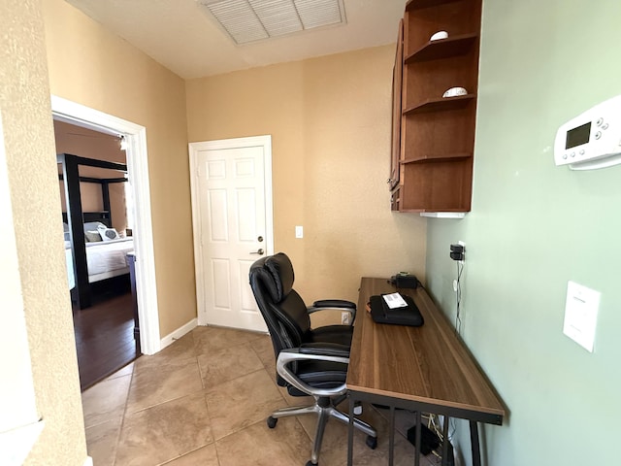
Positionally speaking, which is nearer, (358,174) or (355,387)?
(355,387)

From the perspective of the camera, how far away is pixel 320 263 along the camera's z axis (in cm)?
265

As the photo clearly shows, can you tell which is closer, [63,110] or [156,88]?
[63,110]

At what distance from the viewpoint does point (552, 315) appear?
67 cm

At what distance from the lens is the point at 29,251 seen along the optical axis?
0.83 m

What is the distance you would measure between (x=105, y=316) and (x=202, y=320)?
1.44m

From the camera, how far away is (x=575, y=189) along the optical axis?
23.2 inches

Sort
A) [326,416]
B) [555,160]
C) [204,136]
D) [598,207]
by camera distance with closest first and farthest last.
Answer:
[598,207], [555,160], [326,416], [204,136]

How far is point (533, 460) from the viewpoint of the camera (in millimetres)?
736

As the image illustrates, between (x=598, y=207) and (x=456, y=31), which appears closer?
(x=598, y=207)

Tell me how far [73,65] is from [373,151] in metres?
2.42

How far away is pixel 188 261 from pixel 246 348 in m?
1.21

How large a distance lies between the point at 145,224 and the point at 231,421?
72.2 inches

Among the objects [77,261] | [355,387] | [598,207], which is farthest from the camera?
[77,261]

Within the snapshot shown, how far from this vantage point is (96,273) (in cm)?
382

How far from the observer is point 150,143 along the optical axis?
96.0 inches

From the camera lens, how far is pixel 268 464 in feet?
4.60

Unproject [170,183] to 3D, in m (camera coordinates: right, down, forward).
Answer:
(-1.49, -0.52, 2.67)

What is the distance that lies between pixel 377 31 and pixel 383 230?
1.71 metres

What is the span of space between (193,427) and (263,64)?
10.4 feet

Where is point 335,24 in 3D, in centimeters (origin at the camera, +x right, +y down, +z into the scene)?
(20, -168, 203)

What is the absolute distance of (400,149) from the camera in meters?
1.47

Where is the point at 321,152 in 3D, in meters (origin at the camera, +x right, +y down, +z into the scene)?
(0.11, -0.81, 2.55)
